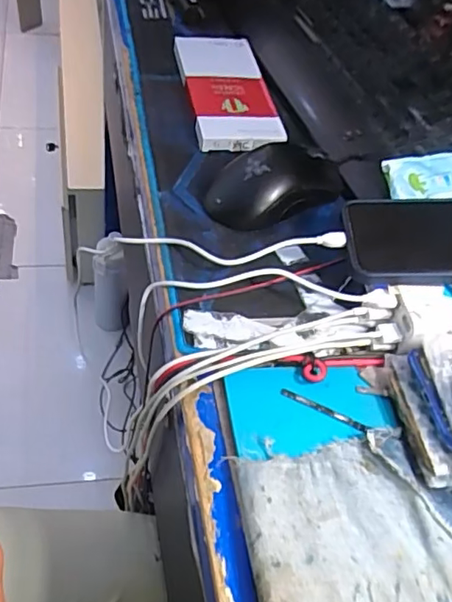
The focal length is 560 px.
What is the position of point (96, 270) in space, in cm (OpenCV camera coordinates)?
(-29.6, -6.6, 125.2)

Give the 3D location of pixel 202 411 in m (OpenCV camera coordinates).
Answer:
(-0.016, 0.074, 0.360)

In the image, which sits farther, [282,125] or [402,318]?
[282,125]

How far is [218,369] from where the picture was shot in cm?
37.0

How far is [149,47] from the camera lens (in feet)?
2.432

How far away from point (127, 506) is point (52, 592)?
130 millimetres

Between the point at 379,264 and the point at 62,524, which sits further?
the point at 62,524

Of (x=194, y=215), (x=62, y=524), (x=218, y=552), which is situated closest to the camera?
(x=218, y=552)

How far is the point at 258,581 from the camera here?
28.4 centimetres

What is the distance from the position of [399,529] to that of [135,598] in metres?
0.299

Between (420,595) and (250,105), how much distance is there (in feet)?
1.493

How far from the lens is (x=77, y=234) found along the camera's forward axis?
136.3 centimetres

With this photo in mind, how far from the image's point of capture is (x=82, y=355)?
1382 millimetres

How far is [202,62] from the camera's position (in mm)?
641

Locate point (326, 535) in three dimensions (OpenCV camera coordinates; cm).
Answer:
(5.6, 13.4, 31.0)

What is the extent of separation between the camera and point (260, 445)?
0.338 meters

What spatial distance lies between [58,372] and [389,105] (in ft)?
3.426

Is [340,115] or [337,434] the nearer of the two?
[337,434]

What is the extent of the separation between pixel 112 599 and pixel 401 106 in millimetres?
548

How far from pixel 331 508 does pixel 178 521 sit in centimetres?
22.6

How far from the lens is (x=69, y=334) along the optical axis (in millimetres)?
1407

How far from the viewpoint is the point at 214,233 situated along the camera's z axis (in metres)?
0.477

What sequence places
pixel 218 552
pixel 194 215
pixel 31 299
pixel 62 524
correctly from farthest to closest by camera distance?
pixel 31 299, pixel 62 524, pixel 194 215, pixel 218 552
